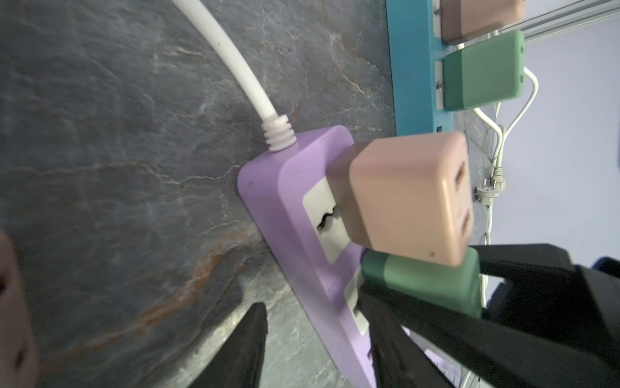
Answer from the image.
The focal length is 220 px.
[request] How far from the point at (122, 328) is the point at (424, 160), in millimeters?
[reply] approximately 113 mm
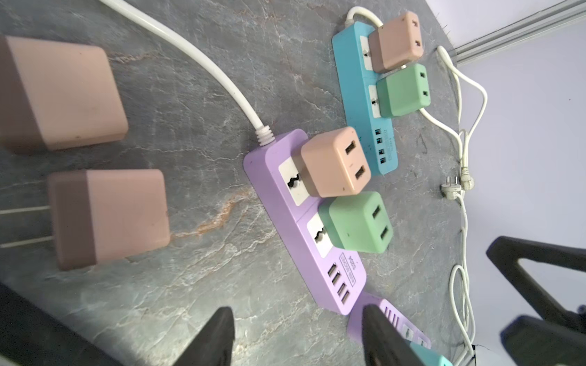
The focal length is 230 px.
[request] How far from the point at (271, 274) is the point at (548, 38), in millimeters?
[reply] approximately 794 mm
